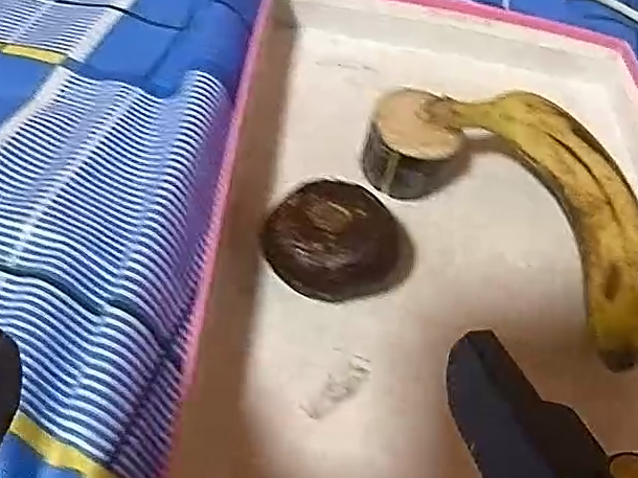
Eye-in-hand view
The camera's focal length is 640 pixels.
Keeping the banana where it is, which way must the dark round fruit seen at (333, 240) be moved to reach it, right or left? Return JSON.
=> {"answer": "right"}
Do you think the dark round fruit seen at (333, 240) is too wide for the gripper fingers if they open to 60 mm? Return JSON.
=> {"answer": false}
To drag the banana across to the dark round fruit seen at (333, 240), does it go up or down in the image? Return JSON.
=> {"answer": "down"}
